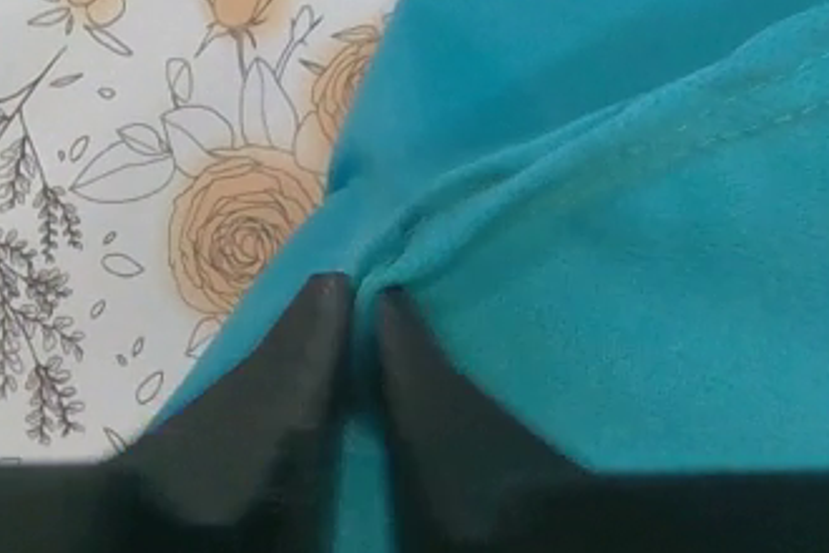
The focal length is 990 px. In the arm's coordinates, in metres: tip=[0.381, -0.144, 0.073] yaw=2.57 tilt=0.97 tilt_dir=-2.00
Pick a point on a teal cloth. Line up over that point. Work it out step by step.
Teal cloth: at (762, 147)
Going straight down, the gripper lands at: (414, 291)
Offset right in the image ≈ 0.064 m
Offset up in the image ≈ 0.026 m
Image right, in the arm's axes = (cos(yaw), sin(yaw)) = (cos(2.57), sin(2.57)) = (-0.841, 0.541)
Image up, in the arm's axes = (-sin(yaw), cos(yaw)) = (-0.541, -0.841)
Move = offset right * image right + offset up * image up = 0.064 * (-0.841, 0.541) + 0.026 * (-0.541, -0.841) = (-0.068, 0.013) m
Goal = tip + move = (0.381, -0.144) + (-0.068, 0.013) = (0.313, -0.131) m
Distance to move = sqrt((-0.068)^2 + 0.013^2) = 0.069 m
Lined up before the move (within 0.02 m)? 0.069 >= 0.02, so no
